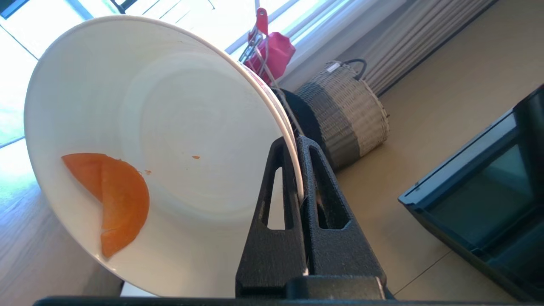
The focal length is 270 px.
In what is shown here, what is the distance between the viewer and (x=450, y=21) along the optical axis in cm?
108.6

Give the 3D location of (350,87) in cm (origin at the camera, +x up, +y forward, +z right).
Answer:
(23.7, 95.6, 26.9)

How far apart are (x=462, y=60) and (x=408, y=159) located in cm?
48.2

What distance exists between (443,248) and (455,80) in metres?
0.648

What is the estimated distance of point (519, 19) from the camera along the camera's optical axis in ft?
3.300

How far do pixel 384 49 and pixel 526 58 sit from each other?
0.438 metres

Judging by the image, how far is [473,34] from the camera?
109.2cm

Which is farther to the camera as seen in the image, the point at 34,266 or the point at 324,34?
the point at 324,34

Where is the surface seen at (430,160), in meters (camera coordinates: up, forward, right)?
(-0.013, 0.851, 0.488)

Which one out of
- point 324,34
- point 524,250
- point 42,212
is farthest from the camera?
point 324,34

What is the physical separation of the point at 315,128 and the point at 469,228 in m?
0.495

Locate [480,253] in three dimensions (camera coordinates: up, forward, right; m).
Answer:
(-0.188, 0.529, 0.400)

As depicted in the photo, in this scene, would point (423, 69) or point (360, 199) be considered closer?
point (360, 199)

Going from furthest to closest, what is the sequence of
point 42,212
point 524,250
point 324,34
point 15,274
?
point 324,34 > point 42,212 > point 15,274 > point 524,250

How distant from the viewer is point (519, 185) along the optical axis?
1.946 ft

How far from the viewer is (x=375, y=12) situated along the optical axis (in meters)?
1.043

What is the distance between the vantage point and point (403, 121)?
1021 millimetres

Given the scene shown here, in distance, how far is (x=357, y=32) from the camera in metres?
1.075

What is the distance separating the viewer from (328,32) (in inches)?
43.13

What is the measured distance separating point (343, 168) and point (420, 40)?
609 millimetres

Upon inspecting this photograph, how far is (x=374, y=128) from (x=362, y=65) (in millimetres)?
247

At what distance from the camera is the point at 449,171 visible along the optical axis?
0.698m

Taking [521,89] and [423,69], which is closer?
[521,89]
